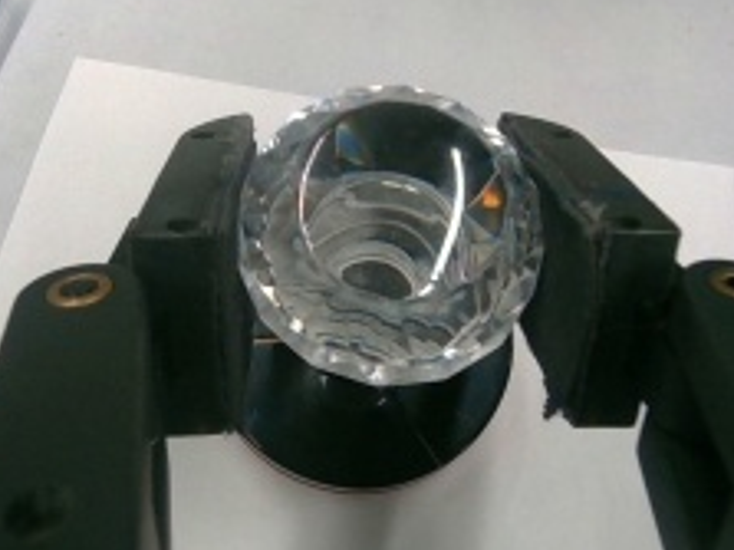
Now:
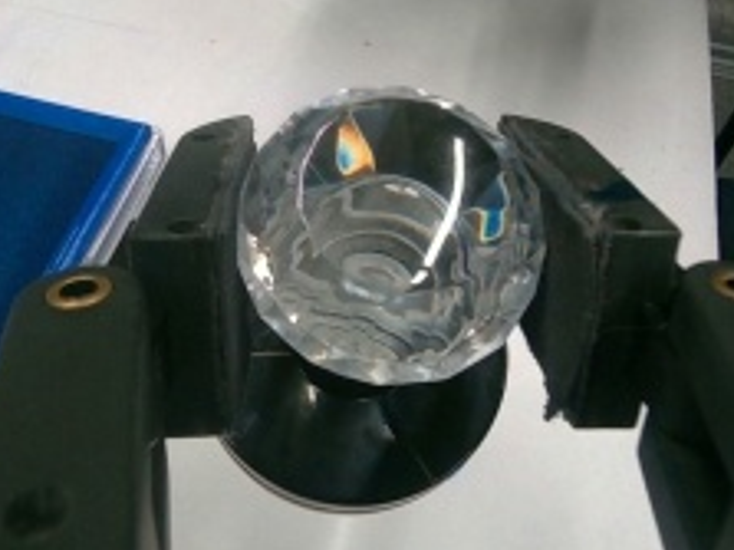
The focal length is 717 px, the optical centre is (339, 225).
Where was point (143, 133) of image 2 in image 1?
out of view
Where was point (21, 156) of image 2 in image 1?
out of view
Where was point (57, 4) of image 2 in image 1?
out of view
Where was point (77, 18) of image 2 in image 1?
out of view
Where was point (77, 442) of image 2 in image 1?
on the gripper
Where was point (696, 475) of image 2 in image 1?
on the gripper
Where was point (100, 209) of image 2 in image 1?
out of view
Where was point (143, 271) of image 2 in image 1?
on the gripper
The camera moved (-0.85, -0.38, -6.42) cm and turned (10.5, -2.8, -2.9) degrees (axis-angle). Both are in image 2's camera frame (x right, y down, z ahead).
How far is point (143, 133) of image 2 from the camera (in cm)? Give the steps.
In image 1: out of view, so can't triangulate
Depth by eye ≈ 22.6 cm
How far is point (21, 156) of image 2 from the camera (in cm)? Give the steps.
In image 1: out of view, so can't triangulate
Depth by eye ≈ 22.0 cm
